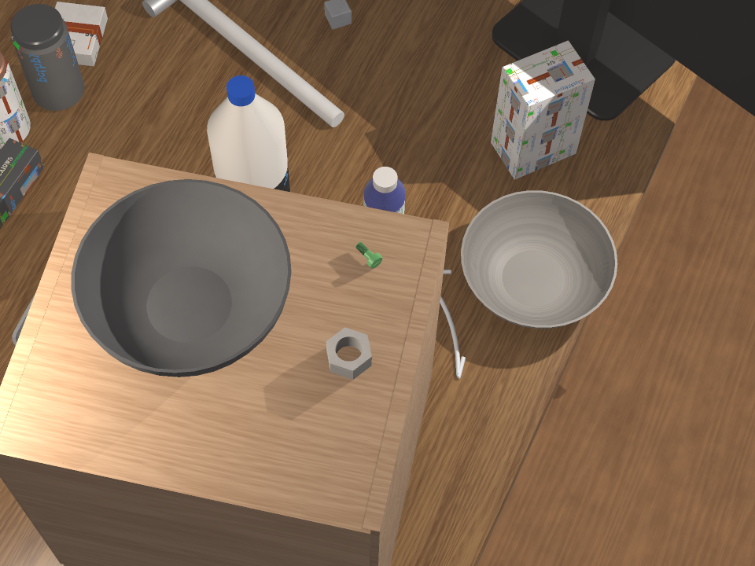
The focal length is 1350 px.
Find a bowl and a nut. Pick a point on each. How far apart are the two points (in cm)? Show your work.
Bowl: pixel (539, 259), depth ≈ 172.6 cm
Nut: pixel (344, 341), depth ≈ 124.8 cm
Gap across the image ≈ 25.1 cm
Depth gap = 172.6 - 124.8 = 47.8 cm
Straight-line distance = √(gap across the image² + depth gap²) = √(25.1² + 47.8²) = 54.0 cm
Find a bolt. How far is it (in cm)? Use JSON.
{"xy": [370, 255], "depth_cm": 129.0}
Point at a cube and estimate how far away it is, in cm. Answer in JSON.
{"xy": [337, 13], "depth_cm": 187.4}
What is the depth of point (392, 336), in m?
1.263
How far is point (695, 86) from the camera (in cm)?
269.9
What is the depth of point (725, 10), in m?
1.622
